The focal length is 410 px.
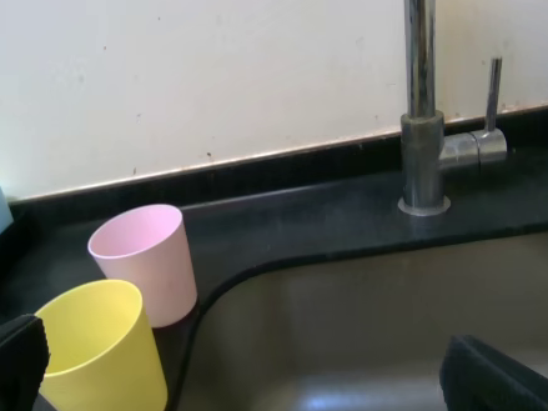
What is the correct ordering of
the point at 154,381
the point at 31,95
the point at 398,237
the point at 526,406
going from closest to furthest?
the point at 526,406
the point at 154,381
the point at 398,237
the point at 31,95

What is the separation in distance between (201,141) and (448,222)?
1.006ft

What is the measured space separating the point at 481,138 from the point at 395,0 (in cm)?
17.9

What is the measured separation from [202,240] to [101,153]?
227 mm

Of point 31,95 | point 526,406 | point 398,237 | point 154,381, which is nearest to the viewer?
point 526,406

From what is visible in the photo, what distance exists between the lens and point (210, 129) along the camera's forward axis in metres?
0.51

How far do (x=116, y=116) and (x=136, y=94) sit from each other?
4.4cm

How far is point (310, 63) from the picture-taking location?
46.6 centimetres

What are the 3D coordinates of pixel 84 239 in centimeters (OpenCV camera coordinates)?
(-22.5, 4.0, 46.8)

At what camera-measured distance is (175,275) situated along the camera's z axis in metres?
0.32

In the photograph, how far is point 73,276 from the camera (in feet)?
1.33

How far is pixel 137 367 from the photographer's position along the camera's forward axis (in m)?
0.23

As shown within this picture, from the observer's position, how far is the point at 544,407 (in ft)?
0.23

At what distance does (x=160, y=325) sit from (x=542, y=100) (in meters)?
0.47

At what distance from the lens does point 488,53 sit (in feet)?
1.49

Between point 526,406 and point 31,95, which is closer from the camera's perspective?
point 526,406

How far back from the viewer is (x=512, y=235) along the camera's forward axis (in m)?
0.32

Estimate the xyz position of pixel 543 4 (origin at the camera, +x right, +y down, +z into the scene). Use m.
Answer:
(0.273, -0.204, 0.430)

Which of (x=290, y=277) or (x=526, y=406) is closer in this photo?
(x=526, y=406)

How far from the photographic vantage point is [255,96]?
49.1 cm

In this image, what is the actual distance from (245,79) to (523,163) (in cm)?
30.4

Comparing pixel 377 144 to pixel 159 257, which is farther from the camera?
pixel 377 144

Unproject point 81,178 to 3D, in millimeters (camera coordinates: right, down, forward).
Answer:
(-270, -39, 554)
